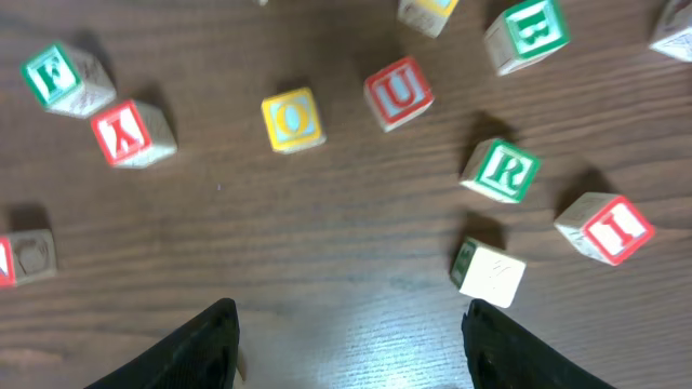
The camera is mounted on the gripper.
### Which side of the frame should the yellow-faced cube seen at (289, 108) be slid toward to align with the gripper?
Right

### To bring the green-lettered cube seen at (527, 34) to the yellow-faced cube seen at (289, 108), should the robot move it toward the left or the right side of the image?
Left

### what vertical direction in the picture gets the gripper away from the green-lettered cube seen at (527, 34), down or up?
Down

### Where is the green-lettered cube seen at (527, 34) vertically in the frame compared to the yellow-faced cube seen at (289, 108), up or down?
Up

